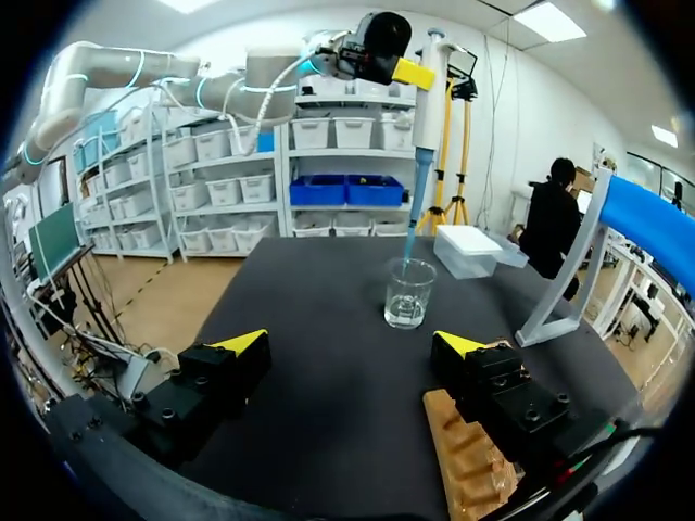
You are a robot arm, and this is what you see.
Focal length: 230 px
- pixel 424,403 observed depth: 0.199 m
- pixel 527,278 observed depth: 0.404 m
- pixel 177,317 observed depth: 1.243 m
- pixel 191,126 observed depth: 1.610 m
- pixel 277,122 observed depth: 0.359 m
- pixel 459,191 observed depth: 1.766 m
